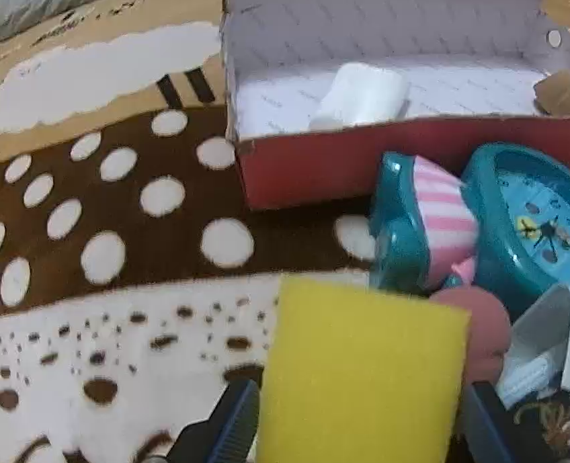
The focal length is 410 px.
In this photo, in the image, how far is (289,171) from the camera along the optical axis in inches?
7.59

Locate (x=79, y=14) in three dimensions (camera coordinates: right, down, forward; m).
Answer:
(-0.433, -0.444, 0.678)

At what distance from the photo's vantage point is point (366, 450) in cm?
9.9

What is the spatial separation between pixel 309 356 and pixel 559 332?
88 mm

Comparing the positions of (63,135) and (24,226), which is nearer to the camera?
(24,226)

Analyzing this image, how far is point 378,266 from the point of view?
16.6 cm

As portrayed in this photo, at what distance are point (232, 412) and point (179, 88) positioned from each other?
274mm

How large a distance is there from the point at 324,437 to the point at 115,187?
0.190m

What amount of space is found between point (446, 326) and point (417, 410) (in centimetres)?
2.6

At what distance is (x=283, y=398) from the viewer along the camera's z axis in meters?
0.107

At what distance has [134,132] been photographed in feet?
0.882

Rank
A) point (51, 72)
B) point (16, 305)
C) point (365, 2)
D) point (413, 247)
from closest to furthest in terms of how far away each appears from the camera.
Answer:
1. point (413, 247)
2. point (16, 305)
3. point (365, 2)
4. point (51, 72)

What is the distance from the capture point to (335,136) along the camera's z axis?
0.181 meters

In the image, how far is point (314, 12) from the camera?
286 millimetres

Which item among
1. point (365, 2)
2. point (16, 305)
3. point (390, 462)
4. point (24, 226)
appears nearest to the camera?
point (390, 462)

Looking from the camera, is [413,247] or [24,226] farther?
[24,226]

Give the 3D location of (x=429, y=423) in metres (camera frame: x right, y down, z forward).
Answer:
(0.039, 0.053, 0.099)

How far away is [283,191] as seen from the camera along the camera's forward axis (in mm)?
202

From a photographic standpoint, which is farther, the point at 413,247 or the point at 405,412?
the point at 413,247

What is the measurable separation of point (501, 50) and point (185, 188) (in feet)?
1.010

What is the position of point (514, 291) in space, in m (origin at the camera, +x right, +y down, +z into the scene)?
(0.085, 0.021, 0.135)

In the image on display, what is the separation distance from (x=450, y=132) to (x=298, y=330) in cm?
12.9

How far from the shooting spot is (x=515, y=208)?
0.574 feet
